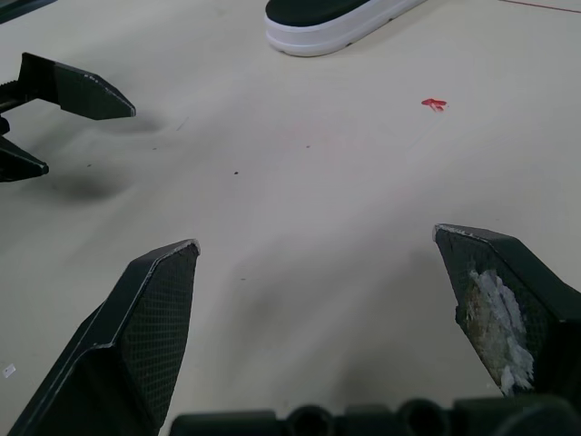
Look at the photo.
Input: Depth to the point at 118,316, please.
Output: 6.3 centimeters
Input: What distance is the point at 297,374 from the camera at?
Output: 11.6 centimeters
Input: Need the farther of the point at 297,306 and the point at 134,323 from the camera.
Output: the point at 297,306
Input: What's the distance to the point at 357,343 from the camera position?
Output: 11.7 centimeters
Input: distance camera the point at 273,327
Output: 12.7 centimeters
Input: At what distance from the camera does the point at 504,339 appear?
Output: 7.0 centimeters
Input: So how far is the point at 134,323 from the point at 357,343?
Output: 7.6 centimeters
